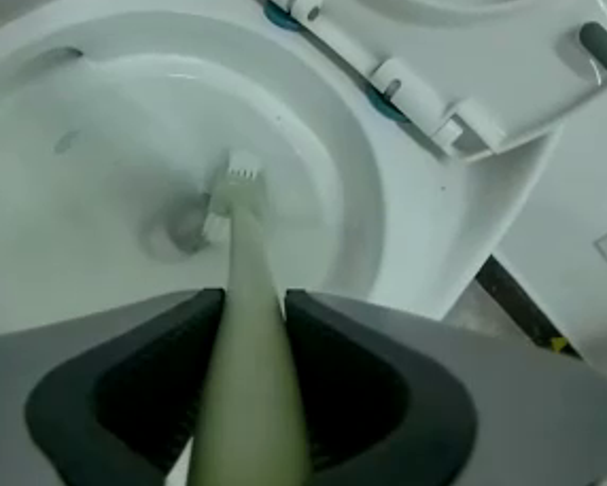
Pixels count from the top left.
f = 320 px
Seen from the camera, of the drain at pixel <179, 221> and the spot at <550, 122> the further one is the drain at pixel <179, 221>.
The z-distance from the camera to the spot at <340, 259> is 28.4 centimeters.
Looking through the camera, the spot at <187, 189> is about 38.0 centimeters away.
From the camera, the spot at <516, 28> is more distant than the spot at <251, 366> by 7.6 centimeters.
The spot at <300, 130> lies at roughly 31.8 centimeters from the camera.
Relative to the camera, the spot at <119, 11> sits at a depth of 20.0 centimeters.
